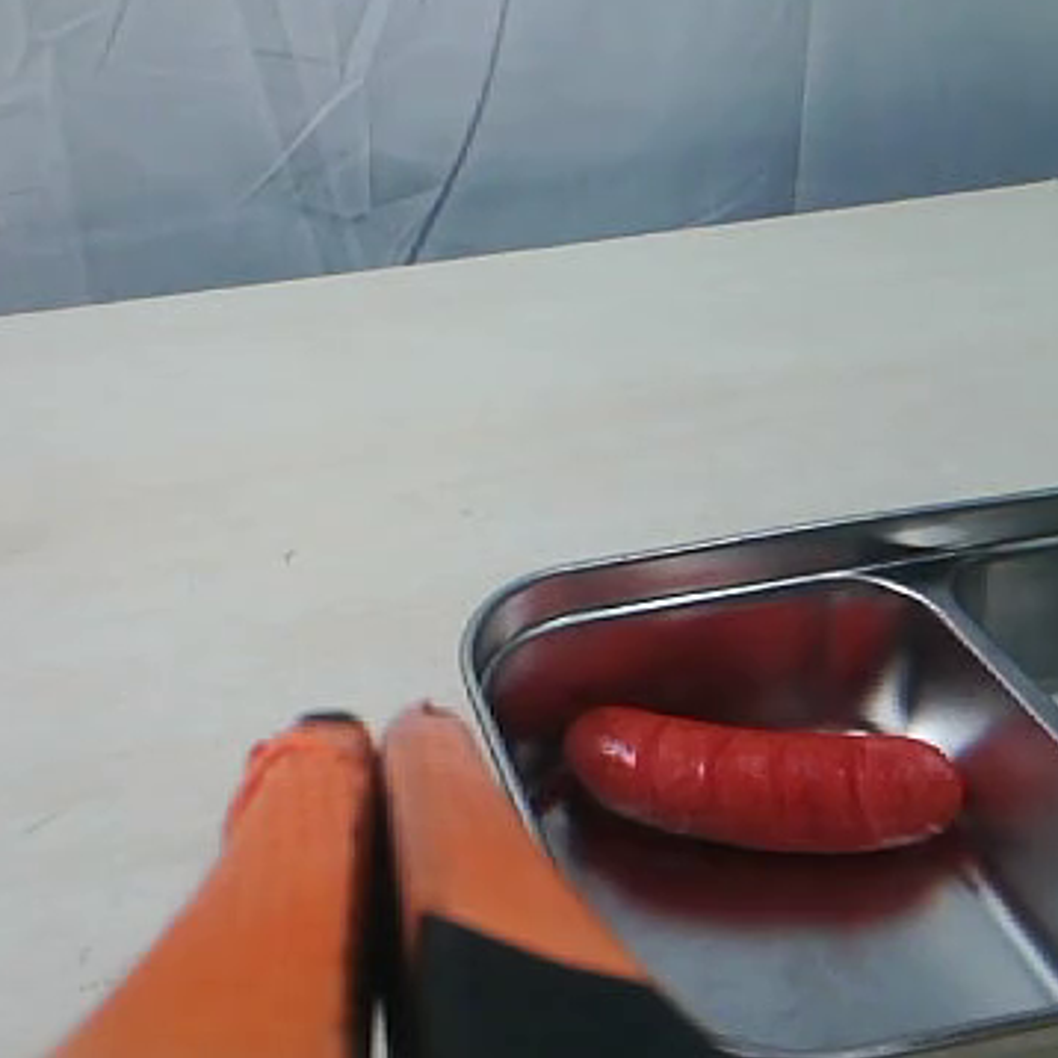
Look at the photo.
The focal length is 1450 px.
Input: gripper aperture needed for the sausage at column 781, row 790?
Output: 27 millimeters
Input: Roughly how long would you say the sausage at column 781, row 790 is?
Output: 93 millimeters
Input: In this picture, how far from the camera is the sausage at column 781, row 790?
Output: 349 millimeters
